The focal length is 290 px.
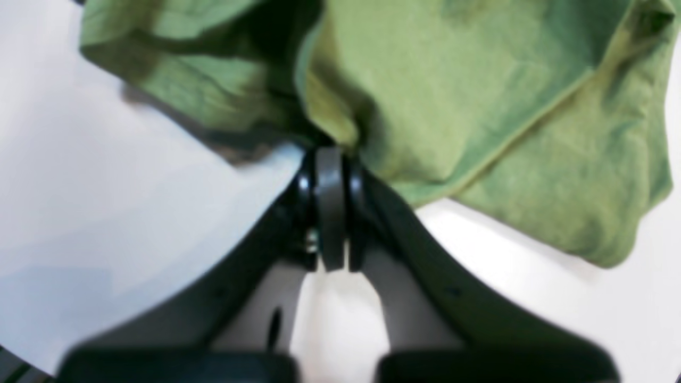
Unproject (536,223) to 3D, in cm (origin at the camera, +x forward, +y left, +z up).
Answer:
(11.8, -7.9, -1.3)

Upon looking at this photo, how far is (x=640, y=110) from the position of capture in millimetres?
121

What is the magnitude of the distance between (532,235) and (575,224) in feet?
0.057

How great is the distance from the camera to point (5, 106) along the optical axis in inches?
3.43

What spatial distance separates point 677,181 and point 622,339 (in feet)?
0.255

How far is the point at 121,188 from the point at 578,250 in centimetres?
17.7

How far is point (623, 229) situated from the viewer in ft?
0.390

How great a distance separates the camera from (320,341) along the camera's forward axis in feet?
0.366

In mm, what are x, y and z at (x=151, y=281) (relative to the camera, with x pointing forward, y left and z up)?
(100, 65, -31)

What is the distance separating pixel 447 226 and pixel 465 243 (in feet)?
0.037

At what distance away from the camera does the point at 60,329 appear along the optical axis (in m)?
0.097

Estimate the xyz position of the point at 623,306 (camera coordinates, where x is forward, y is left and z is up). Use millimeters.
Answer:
(134, -132, -54)

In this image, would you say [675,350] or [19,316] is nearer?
[19,316]

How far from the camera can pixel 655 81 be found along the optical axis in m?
0.119

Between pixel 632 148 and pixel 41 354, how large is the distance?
0.236m

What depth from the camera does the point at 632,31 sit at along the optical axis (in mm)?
119

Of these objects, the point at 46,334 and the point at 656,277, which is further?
the point at 656,277

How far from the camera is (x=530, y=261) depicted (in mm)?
123

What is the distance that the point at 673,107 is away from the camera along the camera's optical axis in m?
0.125

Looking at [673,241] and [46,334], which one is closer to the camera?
[46,334]

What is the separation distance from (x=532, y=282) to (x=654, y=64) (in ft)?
0.340
